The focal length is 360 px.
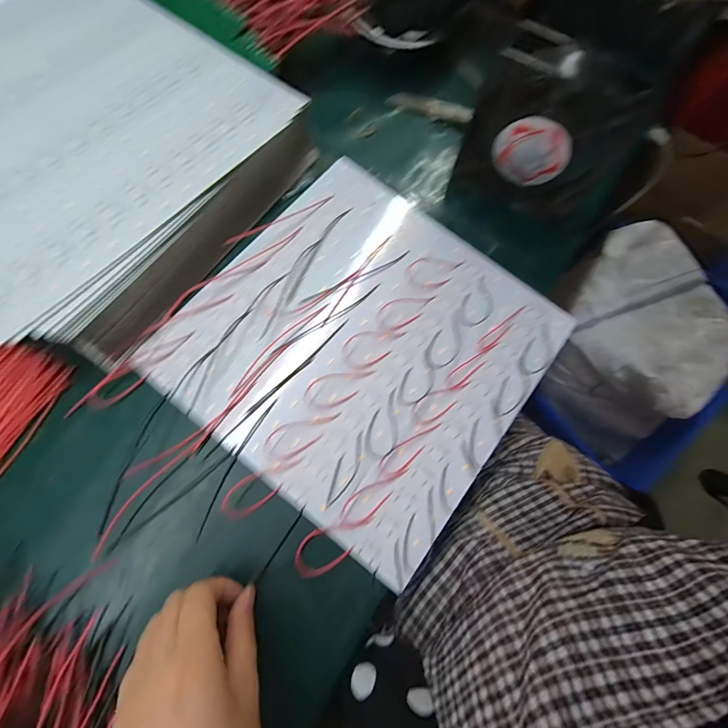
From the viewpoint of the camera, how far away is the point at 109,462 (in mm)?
277

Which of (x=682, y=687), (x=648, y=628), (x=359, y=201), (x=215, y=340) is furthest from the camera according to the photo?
(x=359, y=201)

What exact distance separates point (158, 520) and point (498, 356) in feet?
0.997

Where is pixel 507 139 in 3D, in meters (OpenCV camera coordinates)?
(0.123, -0.193, 0.308)

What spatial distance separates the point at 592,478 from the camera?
42.5cm

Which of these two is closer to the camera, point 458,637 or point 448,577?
point 458,637

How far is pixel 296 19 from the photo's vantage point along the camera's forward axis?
34.4 cm

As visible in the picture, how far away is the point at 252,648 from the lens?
22.0 centimetres

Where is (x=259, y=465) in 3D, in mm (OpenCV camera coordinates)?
(-80, 78, 275)

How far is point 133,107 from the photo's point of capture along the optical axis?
29.6 centimetres

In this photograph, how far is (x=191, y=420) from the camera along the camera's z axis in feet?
0.927

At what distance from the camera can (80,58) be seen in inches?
12.21

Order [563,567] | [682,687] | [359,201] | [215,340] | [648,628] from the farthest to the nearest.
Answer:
[359,201] → [215,340] → [563,567] → [648,628] → [682,687]

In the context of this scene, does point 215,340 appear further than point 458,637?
Yes

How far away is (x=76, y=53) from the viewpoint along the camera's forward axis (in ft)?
1.021

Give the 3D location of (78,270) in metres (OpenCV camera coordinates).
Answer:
(-0.199, -0.065, 0.250)

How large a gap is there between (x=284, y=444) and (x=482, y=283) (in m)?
0.226

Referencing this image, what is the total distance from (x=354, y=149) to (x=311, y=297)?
0.585 ft

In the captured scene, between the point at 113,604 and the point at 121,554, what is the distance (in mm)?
32

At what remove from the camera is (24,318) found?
0.772 feet

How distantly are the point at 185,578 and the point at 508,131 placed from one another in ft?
1.427

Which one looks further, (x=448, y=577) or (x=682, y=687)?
(x=448, y=577)

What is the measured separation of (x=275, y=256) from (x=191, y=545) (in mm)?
244
